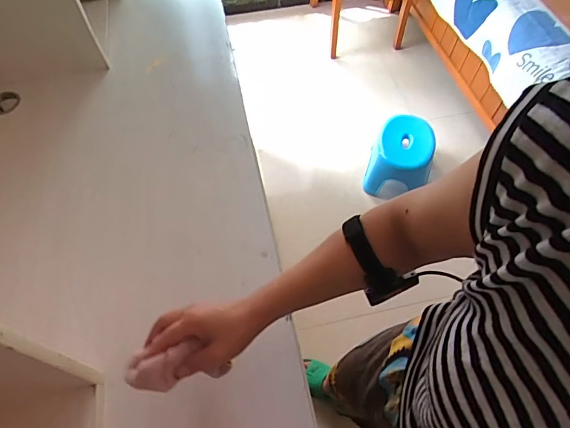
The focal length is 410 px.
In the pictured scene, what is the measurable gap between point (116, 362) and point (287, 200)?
1057 millimetres

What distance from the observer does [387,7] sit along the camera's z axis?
2314mm

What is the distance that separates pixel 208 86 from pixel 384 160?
871 millimetres

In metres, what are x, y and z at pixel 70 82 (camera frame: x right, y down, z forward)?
(-0.485, -0.298, 0.938)

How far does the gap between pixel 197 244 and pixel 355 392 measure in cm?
39.0

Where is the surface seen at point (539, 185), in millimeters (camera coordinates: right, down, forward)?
(148, -17, 242)

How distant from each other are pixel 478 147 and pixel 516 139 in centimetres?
179.1

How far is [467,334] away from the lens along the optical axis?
1.010ft

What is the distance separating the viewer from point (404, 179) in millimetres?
1565

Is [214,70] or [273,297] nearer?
[273,297]

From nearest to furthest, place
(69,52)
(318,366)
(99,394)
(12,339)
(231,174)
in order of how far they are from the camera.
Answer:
1. (12,339)
2. (99,394)
3. (231,174)
4. (69,52)
5. (318,366)

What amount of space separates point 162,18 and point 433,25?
4.634 feet

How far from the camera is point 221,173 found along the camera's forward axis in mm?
817

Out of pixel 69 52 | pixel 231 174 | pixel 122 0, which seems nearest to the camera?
pixel 231 174

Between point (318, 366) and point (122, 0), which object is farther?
point (318, 366)

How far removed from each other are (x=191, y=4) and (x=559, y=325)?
1139 mm

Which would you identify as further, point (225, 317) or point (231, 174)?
point (231, 174)

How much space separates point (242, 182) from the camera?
31.67 inches

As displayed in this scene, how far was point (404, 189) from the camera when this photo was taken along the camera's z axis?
157.1 cm

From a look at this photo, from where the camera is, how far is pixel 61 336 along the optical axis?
649 millimetres

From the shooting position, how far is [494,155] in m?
0.28

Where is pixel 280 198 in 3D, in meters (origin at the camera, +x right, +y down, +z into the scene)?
(-0.019, -0.062, 1.600)

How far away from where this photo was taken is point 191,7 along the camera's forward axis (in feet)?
3.60
